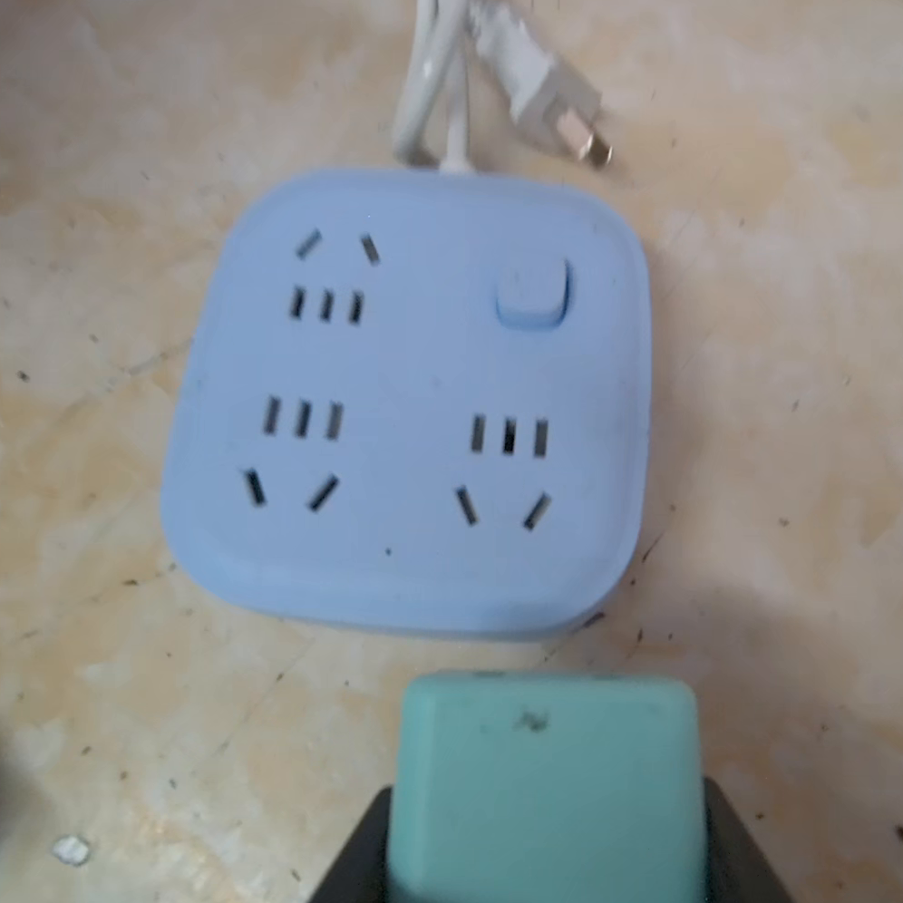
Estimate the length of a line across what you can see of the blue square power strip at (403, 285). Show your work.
Real size ≈ 9.7 cm
Edges: (219, 259), (651, 322)
Apparent size = √((651 - 219)² + (322 - 259)²) = 437 px
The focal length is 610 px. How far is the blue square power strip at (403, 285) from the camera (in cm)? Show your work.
Distance from the camera = focal length · real size / apparent size = 610 · 9.7 / 437 = 13.5 cm
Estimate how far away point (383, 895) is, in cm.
7.2
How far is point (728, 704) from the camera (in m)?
0.14
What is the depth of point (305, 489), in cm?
12.1
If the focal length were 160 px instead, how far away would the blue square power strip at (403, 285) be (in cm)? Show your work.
Distance from the camera = focal length · real size / apparent size = 160 · 9.7 / 437 = 3.6 cm
